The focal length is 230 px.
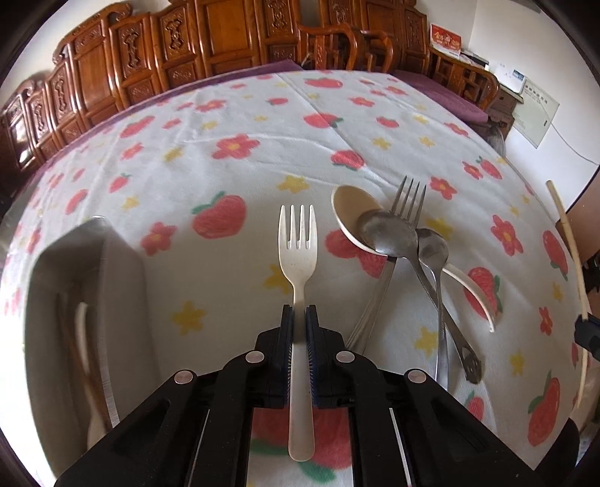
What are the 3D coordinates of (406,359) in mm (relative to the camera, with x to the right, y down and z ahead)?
(70, 69, 128)

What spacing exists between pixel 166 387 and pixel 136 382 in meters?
0.06

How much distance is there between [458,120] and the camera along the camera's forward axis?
1.080 ft

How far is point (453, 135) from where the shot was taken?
28.5 centimetres

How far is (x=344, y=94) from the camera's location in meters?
0.34

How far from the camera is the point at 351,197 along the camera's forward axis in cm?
16.5

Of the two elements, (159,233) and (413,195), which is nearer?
(159,233)

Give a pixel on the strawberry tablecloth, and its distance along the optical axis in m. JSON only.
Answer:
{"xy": [233, 124], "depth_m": 0.271}

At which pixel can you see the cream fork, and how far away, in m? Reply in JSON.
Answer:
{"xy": [298, 262], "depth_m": 0.152}

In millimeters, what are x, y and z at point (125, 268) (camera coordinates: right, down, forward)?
(-121, 9, 126)

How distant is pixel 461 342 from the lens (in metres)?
0.13

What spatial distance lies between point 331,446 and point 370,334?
0.08 metres

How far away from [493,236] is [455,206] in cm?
5.5

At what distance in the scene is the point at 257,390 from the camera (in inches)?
2.68

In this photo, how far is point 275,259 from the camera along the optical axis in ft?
0.55

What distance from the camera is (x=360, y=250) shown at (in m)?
0.17

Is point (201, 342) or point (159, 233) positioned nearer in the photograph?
point (201, 342)

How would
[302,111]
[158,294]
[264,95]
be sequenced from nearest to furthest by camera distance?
[158,294]
[302,111]
[264,95]

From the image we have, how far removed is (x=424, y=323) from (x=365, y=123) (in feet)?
0.88
